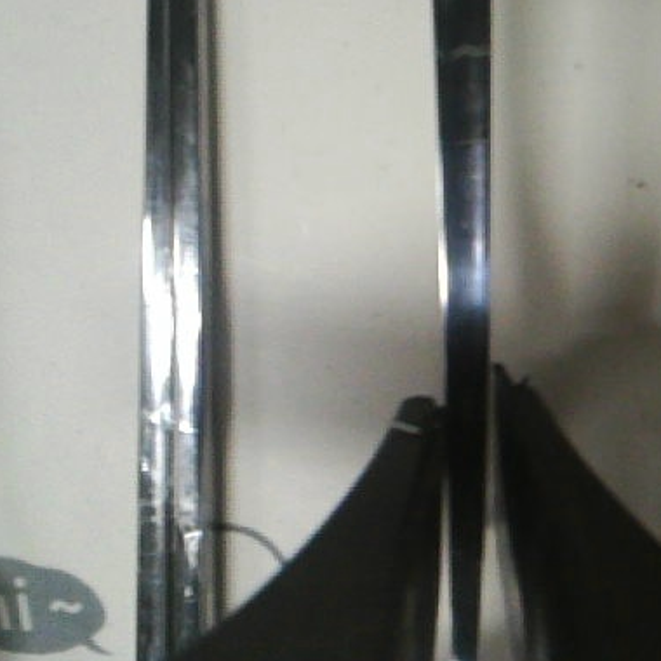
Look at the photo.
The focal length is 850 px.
I need to point straight at the thin handle at [463, 214]. How much left/right, how much up/down? A rough figure will do.

Left: 2 millimeters and up: 30 millimeters

How far forward of the tool tip is the thin handle at [463, 214], along the tool axis? A rough figure will do.

About 15 millimeters

